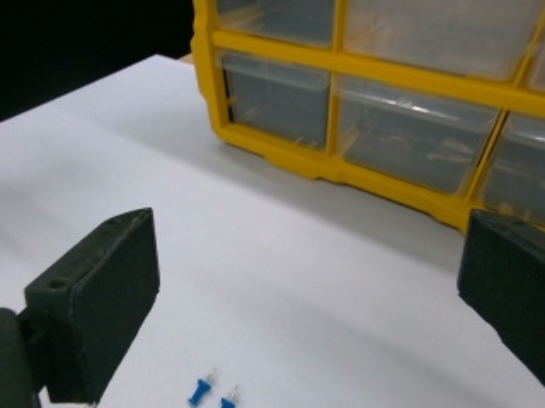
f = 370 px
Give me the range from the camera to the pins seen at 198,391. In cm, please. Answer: Roughly 21.2 centimetres from the viewpoint.
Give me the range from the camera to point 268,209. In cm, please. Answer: Roughly 32.7 centimetres from the viewpoint.
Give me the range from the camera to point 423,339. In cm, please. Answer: Roughly 23.1 centimetres from the viewpoint.
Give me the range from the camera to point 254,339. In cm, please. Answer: Roughly 23.7 centimetres from the viewpoint.
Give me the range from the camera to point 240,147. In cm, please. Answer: Roughly 40.3 centimetres from the viewpoint.
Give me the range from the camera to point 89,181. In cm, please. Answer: Roughly 37.0 centimetres from the viewpoint.
